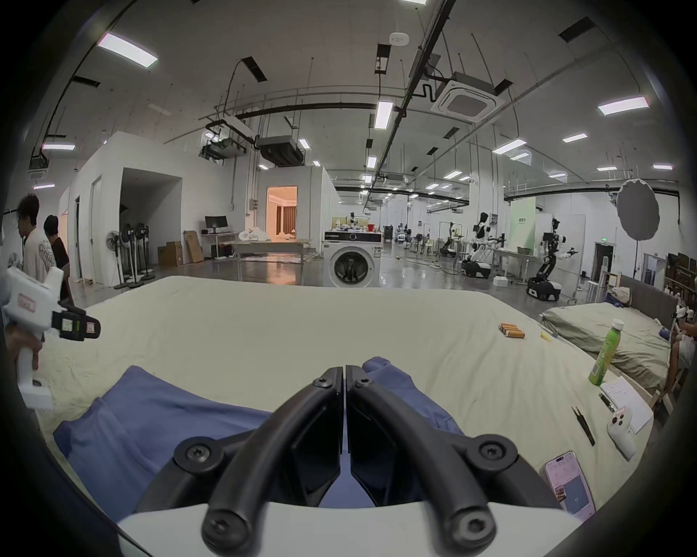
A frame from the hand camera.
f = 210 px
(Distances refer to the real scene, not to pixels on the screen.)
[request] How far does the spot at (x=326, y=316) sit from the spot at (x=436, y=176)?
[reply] 29.3 feet
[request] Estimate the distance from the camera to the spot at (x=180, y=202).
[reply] 12.9 feet
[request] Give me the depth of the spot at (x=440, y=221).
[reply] 24.7 feet
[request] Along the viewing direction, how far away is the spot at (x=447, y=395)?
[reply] 1.1 feet
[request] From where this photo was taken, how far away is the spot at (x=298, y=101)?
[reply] 15.3 feet
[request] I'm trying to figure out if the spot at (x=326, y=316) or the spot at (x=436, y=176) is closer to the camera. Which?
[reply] The spot at (x=326, y=316)
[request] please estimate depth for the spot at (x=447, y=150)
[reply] 19.9 feet
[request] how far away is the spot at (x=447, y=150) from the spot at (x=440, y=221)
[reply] 9.3 feet
